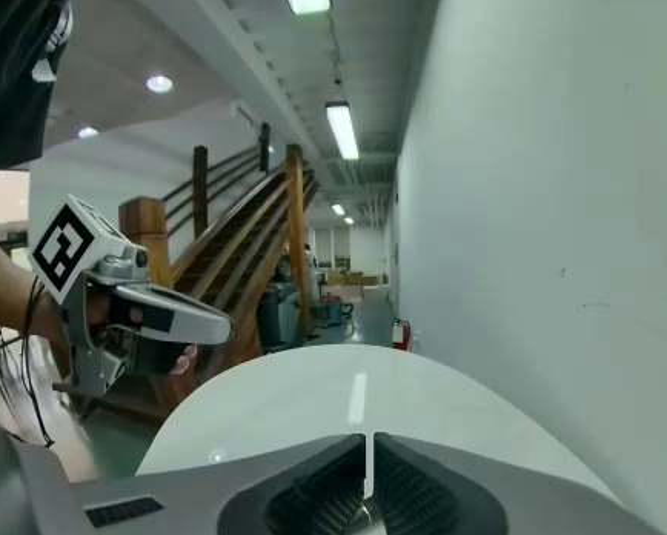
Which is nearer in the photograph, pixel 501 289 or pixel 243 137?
pixel 501 289

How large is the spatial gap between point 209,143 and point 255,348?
10.487 ft

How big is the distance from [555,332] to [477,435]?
20.7 centimetres

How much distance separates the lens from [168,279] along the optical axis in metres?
1.043

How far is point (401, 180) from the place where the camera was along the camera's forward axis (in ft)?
8.678

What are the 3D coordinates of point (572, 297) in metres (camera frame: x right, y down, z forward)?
(0.338, 0.024, 0.230)

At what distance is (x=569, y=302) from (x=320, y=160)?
3.797 m

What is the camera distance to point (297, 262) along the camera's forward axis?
118.69 inches

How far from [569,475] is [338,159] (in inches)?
156.27

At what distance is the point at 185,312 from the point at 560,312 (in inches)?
18.66

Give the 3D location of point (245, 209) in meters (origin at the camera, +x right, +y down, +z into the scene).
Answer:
(-0.795, -0.531, 2.126)

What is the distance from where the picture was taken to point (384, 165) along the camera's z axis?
355.9 centimetres

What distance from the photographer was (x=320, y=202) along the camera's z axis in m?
4.298

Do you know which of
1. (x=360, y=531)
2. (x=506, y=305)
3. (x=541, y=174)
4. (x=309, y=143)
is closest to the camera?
(x=360, y=531)

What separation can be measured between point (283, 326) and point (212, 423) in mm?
2020

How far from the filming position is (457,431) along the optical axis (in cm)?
24.2

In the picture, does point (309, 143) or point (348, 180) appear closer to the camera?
point (309, 143)

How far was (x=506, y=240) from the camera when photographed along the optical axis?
441 mm

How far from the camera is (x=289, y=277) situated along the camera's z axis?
3058 millimetres

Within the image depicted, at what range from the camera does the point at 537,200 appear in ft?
1.079

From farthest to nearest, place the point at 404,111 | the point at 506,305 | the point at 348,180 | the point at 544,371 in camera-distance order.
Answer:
1. the point at 348,180
2. the point at 404,111
3. the point at 506,305
4. the point at 544,371

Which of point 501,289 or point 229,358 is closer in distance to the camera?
point 501,289

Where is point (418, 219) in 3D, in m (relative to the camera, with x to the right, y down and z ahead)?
(0.595, -0.362, 1.613)
